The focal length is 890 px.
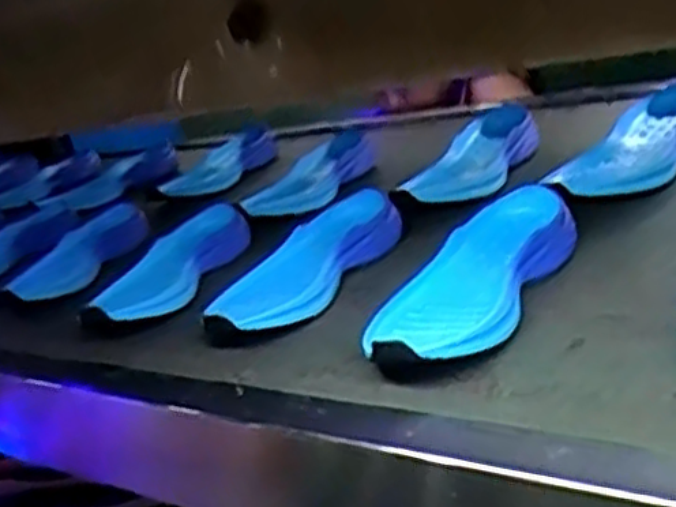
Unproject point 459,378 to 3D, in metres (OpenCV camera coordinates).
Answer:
(0.078, 0.081, 0.575)

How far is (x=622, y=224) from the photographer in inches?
30.12

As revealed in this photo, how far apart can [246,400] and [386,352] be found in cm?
12.3

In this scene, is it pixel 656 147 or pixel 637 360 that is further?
pixel 656 147

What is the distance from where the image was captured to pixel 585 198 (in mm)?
795

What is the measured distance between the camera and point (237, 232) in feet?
3.148

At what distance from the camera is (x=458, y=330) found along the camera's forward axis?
59.1 cm

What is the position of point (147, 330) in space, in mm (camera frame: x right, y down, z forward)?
(-175, 71, 806)

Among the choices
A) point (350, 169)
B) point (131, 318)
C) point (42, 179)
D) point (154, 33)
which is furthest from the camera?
point (42, 179)

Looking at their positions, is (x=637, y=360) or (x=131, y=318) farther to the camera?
(x=131, y=318)

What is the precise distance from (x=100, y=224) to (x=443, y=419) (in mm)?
708

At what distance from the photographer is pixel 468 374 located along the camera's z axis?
1.892 ft

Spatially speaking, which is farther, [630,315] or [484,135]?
[484,135]

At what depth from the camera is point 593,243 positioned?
734 mm

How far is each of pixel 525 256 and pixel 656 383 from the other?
0.175 meters

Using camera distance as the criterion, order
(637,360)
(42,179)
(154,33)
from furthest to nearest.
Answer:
(42,179)
(637,360)
(154,33)

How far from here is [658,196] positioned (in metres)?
0.799

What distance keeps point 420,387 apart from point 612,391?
119mm

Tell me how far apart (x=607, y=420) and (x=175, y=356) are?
37.9cm

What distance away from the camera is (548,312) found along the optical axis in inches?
24.65

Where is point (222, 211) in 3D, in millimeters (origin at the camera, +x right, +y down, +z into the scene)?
(-126, -45, 972)

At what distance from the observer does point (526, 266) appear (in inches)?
26.14

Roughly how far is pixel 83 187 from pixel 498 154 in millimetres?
820
